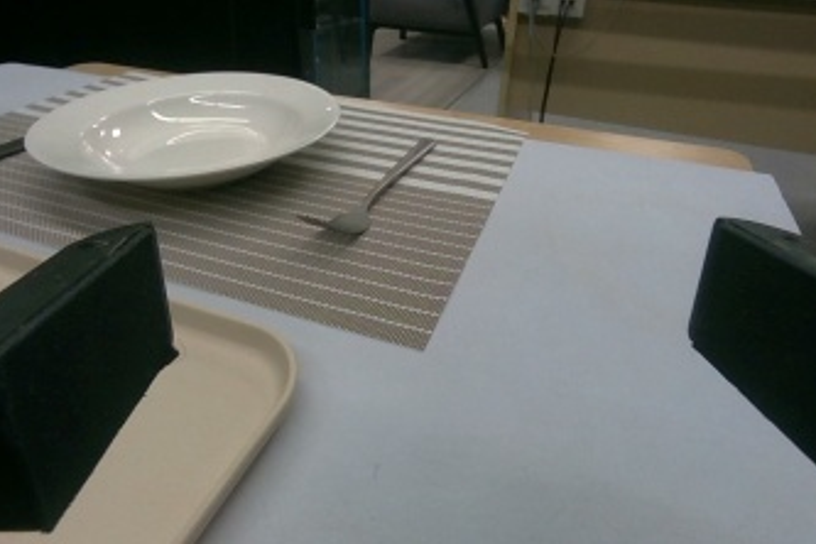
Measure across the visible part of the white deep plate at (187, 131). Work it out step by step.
True span ≈ 20.2 cm
Edges: (25, 139), (333, 123)
Span in pixels = sqrt((333 - 25)^2 + (139 - 123)^2) = 308 px
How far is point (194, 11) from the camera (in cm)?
135.0
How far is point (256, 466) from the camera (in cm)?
18.9
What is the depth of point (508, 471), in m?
0.188
